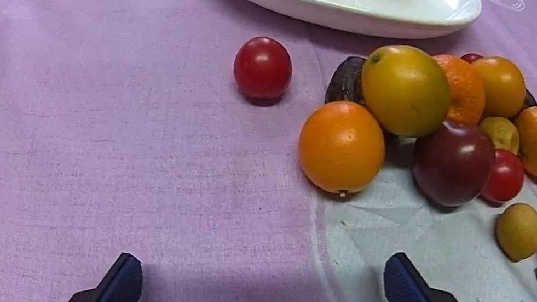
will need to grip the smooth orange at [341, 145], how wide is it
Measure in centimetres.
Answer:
3.5
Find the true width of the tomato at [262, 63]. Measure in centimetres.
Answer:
2.9
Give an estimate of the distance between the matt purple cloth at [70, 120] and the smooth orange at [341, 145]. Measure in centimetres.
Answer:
14.0
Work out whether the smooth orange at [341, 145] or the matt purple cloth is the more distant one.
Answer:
matt purple cloth
